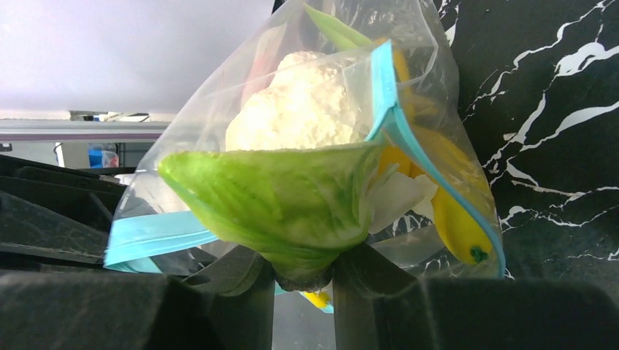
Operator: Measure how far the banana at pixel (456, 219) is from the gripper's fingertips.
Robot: Roughly 6.6 centimeters.
